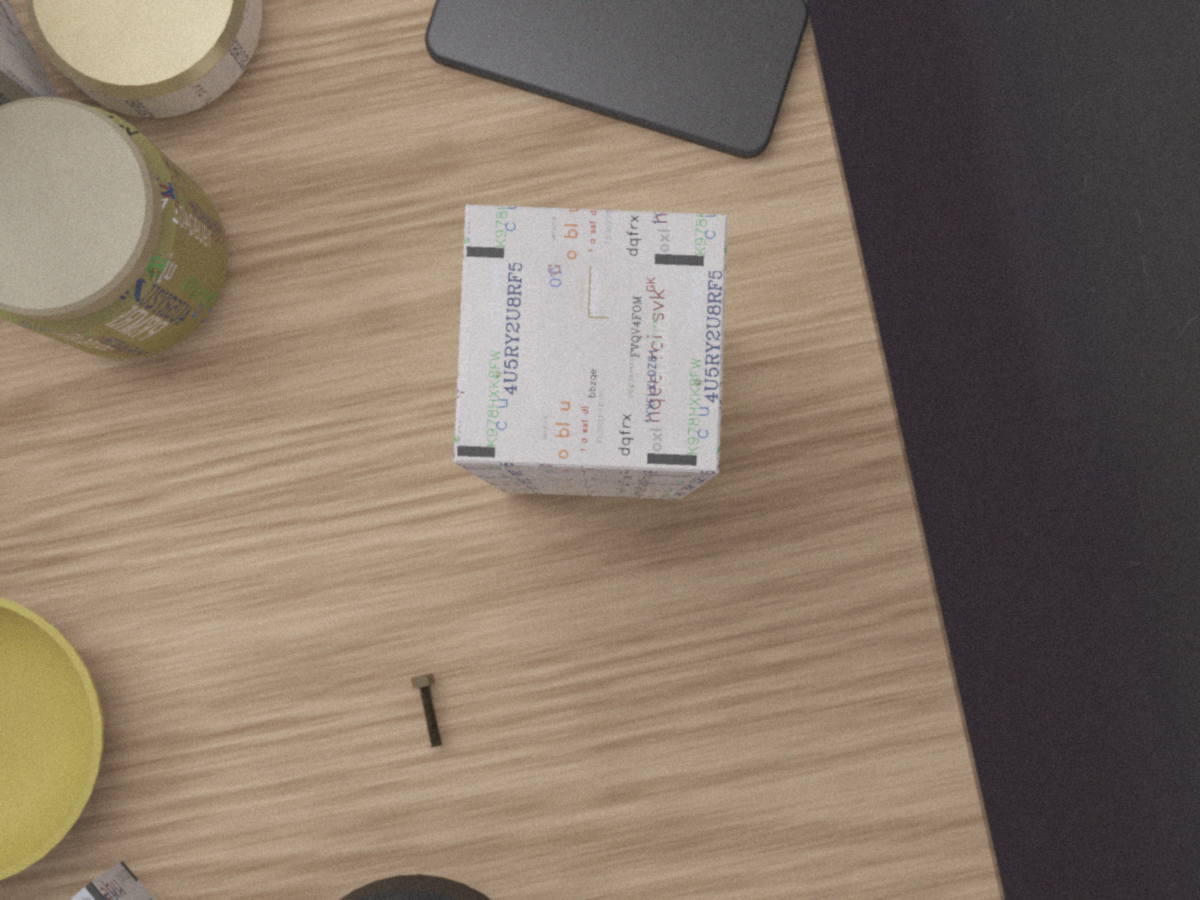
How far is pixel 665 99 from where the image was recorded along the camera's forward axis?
616 mm

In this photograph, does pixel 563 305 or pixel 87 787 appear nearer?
pixel 563 305

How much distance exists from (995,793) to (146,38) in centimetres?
66.2

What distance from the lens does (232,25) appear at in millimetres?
593

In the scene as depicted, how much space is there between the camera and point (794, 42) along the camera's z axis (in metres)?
0.62

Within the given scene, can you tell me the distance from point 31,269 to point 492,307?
0.20 m

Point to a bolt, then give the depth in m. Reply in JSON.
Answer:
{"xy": [428, 706], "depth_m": 0.603}

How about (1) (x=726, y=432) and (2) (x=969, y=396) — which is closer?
(1) (x=726, y=432)

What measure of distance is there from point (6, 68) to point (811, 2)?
596 mm

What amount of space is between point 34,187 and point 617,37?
0.759 feet

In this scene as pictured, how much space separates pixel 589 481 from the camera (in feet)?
1.60

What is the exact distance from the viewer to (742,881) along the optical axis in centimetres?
60.4

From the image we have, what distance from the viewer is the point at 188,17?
0.59m

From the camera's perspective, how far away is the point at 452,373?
2.025 ft

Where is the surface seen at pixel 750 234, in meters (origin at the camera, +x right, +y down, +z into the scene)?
(0.060, -0.086, 0.621)

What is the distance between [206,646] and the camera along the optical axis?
0.61m

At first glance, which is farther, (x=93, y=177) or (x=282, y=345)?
(x=282, y=345)

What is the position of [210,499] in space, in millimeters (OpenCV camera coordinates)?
(-154, 20, 614)

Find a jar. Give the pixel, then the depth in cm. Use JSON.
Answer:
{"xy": [101, 233], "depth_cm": 52.1}
